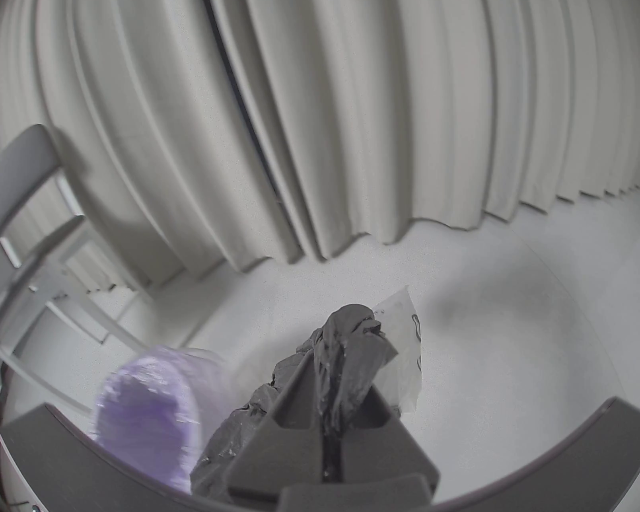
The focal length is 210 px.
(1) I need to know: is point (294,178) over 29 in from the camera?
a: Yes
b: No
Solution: b: No
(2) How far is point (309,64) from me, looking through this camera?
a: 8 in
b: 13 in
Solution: b: 13 in
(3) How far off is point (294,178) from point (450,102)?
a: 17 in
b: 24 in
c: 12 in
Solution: a: 17 in
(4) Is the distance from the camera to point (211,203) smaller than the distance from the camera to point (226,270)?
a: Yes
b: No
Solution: a: Yes
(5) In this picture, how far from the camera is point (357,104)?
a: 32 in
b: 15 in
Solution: b: 15 in
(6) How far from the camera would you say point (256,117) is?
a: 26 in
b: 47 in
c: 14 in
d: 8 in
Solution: c: 14 in
